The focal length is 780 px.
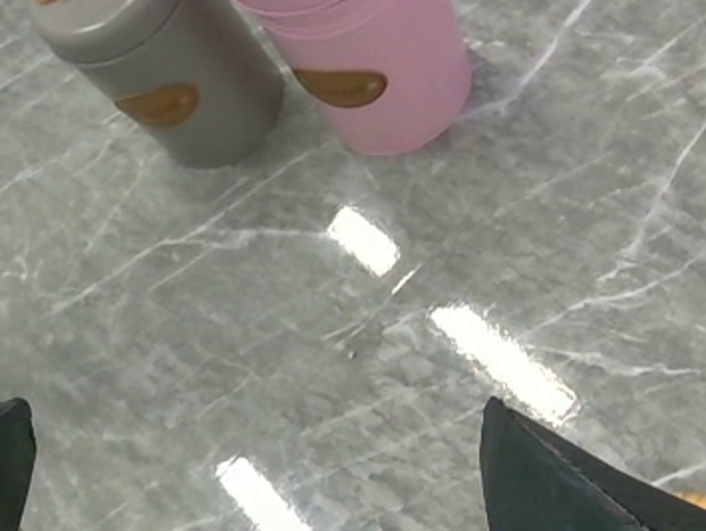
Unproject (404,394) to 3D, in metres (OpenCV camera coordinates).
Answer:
(0.031, 0.079, 0.479)

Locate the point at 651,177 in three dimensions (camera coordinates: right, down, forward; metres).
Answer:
(0.174, -0.050, 0.481)

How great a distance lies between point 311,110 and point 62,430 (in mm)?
294

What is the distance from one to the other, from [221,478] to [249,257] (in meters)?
0.15

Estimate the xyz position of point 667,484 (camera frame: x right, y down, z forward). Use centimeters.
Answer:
(16.5, 11.6, 42.0)

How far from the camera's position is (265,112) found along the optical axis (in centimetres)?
56.6

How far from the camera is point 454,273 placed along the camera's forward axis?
1.630 feet

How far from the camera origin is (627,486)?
103 mm

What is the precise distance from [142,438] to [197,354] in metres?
0.07

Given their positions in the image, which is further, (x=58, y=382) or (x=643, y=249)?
(x=58, y=382)

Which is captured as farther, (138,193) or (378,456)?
(138,193)

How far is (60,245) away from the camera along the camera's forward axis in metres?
0.60

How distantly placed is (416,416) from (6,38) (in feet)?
1.72

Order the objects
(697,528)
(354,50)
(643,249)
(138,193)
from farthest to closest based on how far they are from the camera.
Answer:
(138,193) > (643,249) > (354,50) > (697,528)

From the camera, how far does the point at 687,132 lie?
485 millimetres

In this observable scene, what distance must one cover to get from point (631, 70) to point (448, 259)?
161mm

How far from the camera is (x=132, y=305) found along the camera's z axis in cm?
56.3

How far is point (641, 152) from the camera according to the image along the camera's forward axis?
489mm

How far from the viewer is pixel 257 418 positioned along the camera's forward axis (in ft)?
1.65

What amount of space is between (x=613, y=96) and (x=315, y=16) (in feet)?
0.68

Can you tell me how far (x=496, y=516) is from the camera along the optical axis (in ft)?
0.45

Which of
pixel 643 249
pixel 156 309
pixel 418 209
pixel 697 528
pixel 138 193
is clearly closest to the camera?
pixel 697 528

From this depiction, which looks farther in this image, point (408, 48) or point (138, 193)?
point (138, 193)
